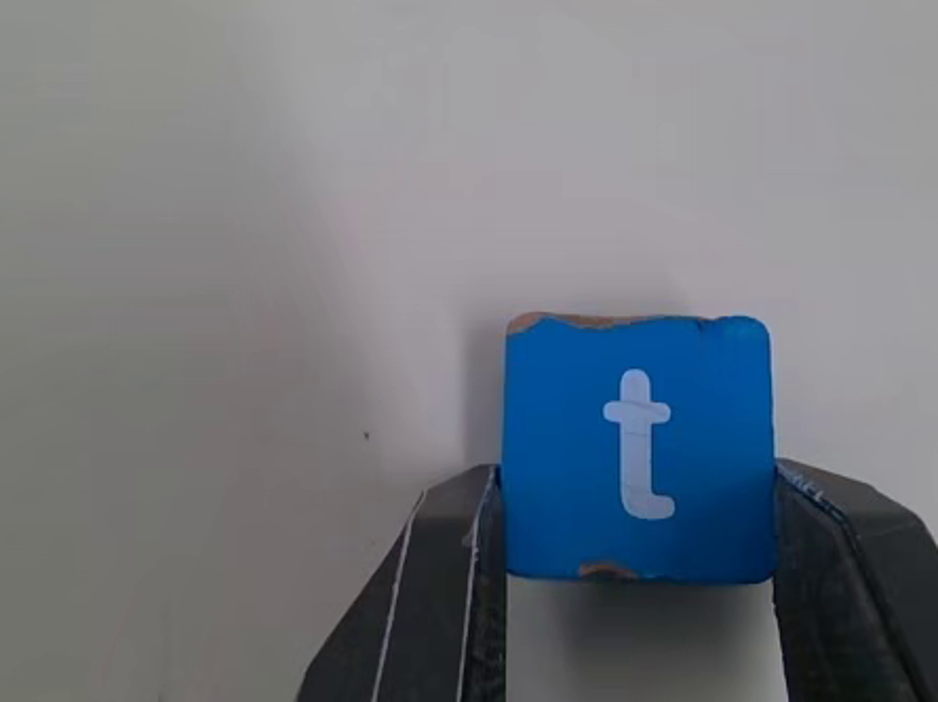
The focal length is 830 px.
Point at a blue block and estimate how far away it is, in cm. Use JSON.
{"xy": [637, 471], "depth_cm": 9.5}
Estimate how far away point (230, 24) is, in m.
0.123
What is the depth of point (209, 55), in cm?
12.2
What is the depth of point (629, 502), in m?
0.094
